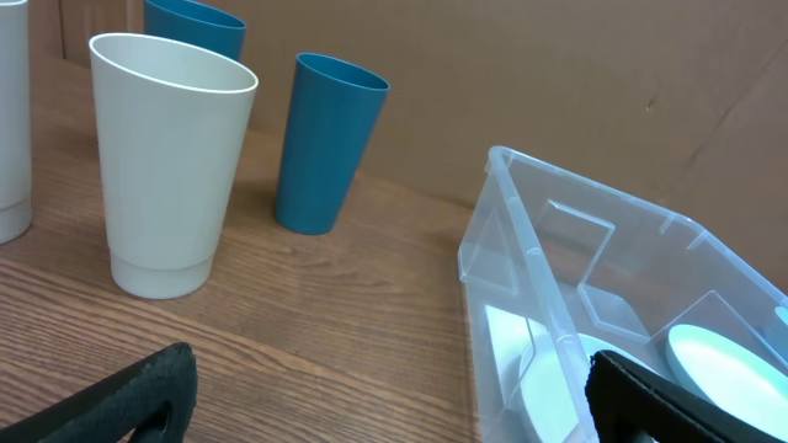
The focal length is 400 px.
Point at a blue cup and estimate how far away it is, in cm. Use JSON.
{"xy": [337, 97], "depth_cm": 34.0}
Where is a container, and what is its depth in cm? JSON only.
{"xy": [592, 270], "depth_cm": 51.2}
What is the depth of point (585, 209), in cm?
48.0
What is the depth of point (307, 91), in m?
0.346
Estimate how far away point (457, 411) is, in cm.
29.7
